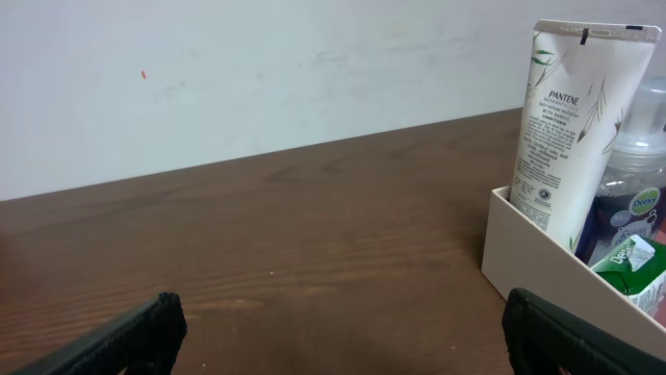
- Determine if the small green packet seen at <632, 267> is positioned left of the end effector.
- No
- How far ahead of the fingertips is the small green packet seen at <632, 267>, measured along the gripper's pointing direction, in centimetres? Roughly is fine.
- Approximately 10cm
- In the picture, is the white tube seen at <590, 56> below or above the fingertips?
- Above
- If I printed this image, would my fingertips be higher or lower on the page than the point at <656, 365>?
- Higher
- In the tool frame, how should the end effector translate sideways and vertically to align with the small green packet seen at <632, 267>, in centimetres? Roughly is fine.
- 19cm to the right, then 7cm down
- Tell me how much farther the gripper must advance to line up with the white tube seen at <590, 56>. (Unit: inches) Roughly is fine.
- Approximately 5in
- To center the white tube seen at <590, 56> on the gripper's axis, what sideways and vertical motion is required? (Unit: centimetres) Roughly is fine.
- 14cm to the right, then 6cm up
